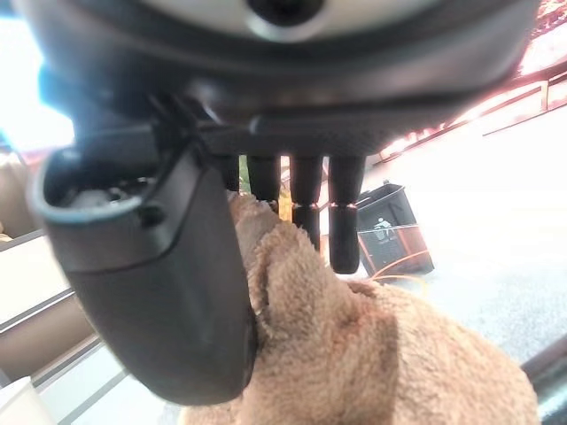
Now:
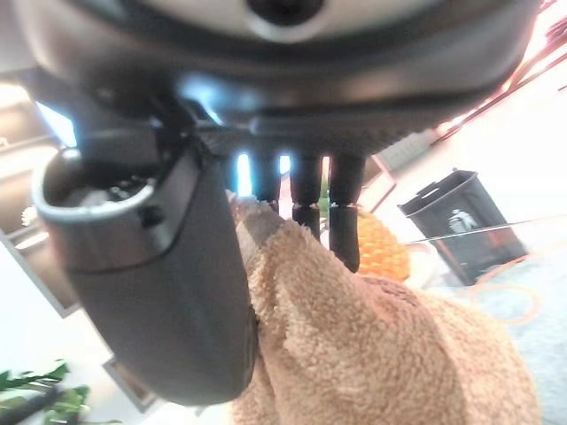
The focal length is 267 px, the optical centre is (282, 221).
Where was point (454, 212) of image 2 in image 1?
[379, 220]
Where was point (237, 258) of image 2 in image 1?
on the gripper
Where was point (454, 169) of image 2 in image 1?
[386, 182]
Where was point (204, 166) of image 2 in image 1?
on the gripper
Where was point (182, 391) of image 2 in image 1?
on the gripper
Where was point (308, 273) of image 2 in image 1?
moved
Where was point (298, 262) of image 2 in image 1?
moved
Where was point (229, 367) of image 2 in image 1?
on the gripper
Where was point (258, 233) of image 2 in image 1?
moved
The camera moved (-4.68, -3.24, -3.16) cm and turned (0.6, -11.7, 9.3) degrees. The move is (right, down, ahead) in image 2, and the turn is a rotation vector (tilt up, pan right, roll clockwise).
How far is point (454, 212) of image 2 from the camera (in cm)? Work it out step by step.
Match in image 1: (379, 220)
Lens distortion: small
Corrected for the turn = (379, 220) rotated by (-0.6, 11.7, -9.3) degrees = (445, 201)
Parallax in y = 201 - 212 = -11 px
Pixels from centre = 201 - 221 = -20 px
Depth = (focal length × move down - pixels from centre × move ahead) / parallax = (267 × (-3.24) - (-20) × (-3.16)) / (-11) = (-865.08 - 63.2) / (-11) = -928.28 / (-11) = 84.4 cm
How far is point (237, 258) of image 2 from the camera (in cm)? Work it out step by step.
Match in image 1: it moves with the camera, so can't triangulate
Depth ≈ 6.4 cm
